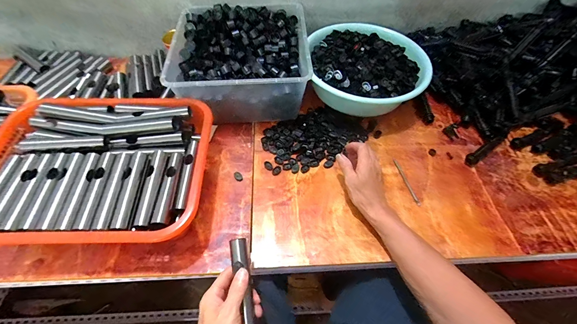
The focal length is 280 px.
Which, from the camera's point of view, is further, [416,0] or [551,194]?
[416,0]

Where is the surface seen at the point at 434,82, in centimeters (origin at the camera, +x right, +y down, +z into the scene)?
(35.9, -19.6, 68.3)

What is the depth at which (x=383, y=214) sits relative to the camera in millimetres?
485

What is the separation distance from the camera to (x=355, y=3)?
694 mm

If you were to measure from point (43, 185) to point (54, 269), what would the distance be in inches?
5.75

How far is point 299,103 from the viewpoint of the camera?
1.920 ft

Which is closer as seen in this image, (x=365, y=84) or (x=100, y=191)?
(x=100, y=191)

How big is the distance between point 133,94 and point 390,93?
1.802ft

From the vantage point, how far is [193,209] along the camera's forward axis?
459 millimetres

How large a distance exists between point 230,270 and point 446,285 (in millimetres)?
322

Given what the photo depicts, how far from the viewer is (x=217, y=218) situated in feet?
1.751

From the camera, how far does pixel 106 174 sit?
46.3 centimetres

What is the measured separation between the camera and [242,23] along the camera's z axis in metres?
0.661

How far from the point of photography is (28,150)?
502mm

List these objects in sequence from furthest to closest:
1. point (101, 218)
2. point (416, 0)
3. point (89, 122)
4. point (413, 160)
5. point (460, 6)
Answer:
point (460, 6) → point (416, 0) → point (413, 160) → point (89, 122) → point (101, 218)

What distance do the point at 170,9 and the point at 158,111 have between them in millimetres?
330

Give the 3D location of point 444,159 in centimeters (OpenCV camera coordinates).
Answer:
(34.1, -0.5, 60.9)

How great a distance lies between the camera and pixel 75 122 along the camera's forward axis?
530 mm

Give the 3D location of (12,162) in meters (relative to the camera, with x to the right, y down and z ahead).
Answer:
(-0.486, 0.000, 0.489)

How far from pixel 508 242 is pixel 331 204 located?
0.323 metres

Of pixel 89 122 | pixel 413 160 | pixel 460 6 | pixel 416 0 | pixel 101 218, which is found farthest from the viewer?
pixel 460 6

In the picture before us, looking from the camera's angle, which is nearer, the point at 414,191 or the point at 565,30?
the point at 414,191

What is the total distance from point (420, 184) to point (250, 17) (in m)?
0.540
